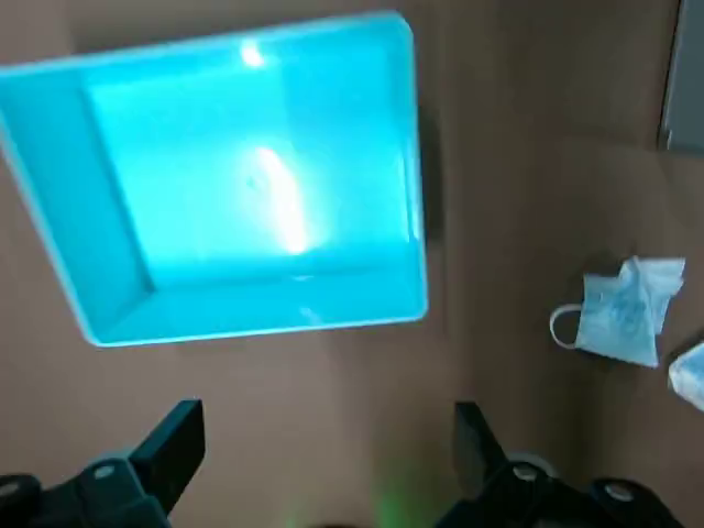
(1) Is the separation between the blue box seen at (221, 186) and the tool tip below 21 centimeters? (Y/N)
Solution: N.
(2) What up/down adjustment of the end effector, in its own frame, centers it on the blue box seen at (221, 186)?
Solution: 10.0 centimeters up.
